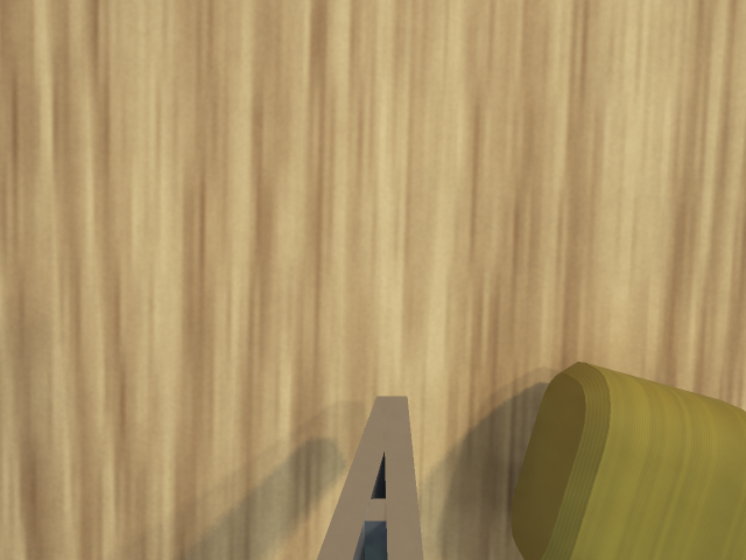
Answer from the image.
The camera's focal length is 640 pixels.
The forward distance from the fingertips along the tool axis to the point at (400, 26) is 25 mm.
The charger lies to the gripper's left.
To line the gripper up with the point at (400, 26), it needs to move 40 mm left.
